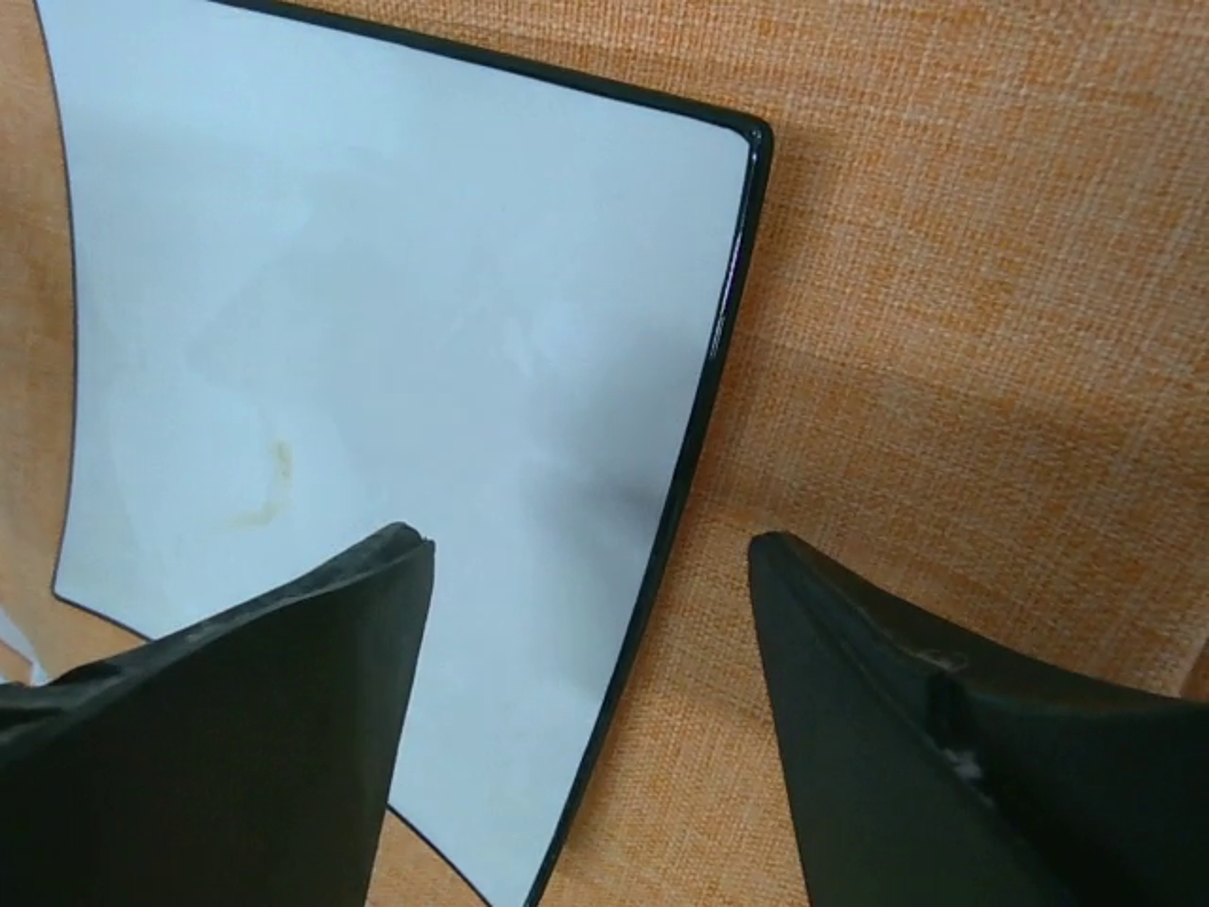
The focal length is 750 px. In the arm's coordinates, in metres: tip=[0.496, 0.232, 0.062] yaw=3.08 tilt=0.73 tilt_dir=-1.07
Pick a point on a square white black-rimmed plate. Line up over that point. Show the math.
Square white black-rimmed plate: pixel (412, 278)
Spot straight below the gripper: (647, 500)
Error right in the image ≈ -0.063 m
Error up in the image ≈ 0.050 m
Image right, in the arm's axes = (cos(yaw), sin(yaw)) = (cos(3.08), sin(3.08)) = (-0.998, 0.062)
Image up, in the arm's axes = (-sin(yaw), cos(yaw)) = (-0.062, -0.998)
Move = error right × image right + error up × image up = -0.063 × (-0.998, 0.062) + 0.050 × (-0.062, -0.998) = (0.060, -0.054) m
New position = tip + move = (0.496, 0.232) + (0.060, -0.054) = (0.556, 0.178) m
Length of the move = √(0.060² + (-0.054)²) = 0.081 m
Lined up before the move (within 0.02 m)? 0.081 ≥ 0.02, so no
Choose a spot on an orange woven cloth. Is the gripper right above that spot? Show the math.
Orange woven cloth: pixel (964, 401)
Spot straight below the gripper: (647, 500)
Error right in the image ≈ 0.065 m
Error up in the image ≈ 0.030 m
Image right, in the arm's axes = (cos(yaw), sin(yaw)) = (cos(3.08), sin(3.08)) = (-0.998, 0.062)
Image up, in the arm's axes = (-sin(yaw), cos(yaw)) = (-0.062, -0.998)
Move = error right × image right + error up × image up = 0.065 × (-0.998, 0.062) + 0.030 × (-0.062, -0.998) = (-0.067, -0.026) m
New position = tip + move = (0.496, 0.232) + (-0.067, -0.026) = (0.429, 0.206) m
Length of the move = √((-0.067)² + (-0.026)²) = 0.072 m
Lined up (within 0.02 m)? 0.072 ≥ 0.02, so no
